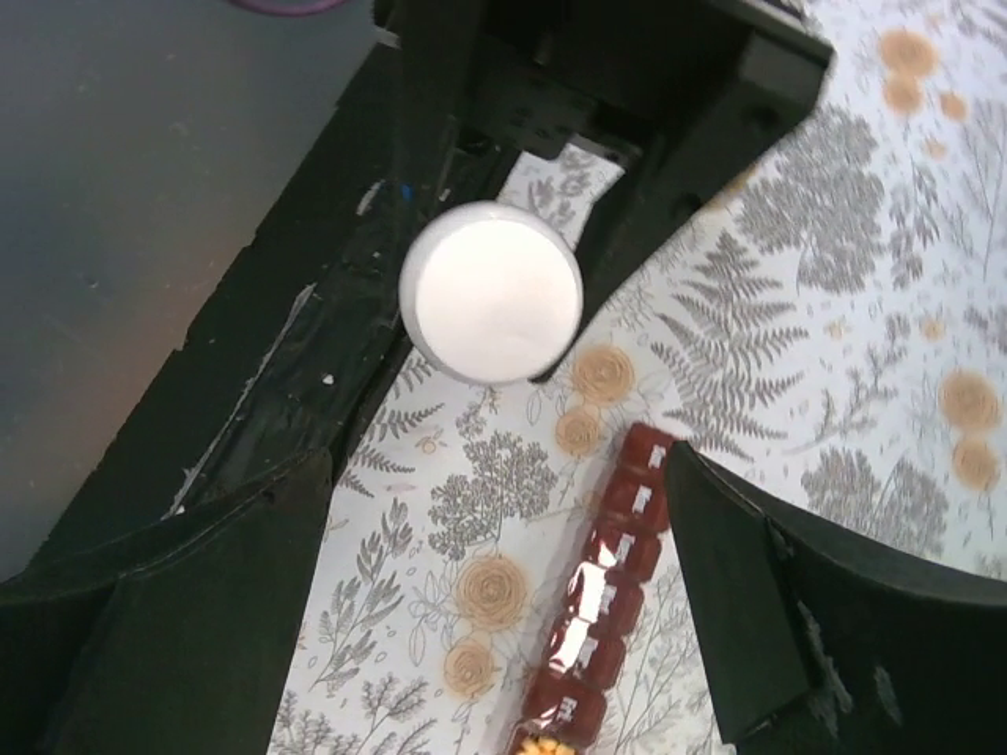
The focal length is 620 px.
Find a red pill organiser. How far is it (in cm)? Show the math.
Pixel: (578, 669)
Endpoints: (567, 587), (639, 611)
Apparent span = sqrt((639 - 567)^2 + (611 - 587)^2) = 76 px
Real span: about 4.0 cm
Depth = focal length * real span / apparent span = 620 * 4.0 / 76 = 32.6 cm
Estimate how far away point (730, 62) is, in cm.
14.5
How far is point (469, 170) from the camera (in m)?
0.429
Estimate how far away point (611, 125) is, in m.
0.201
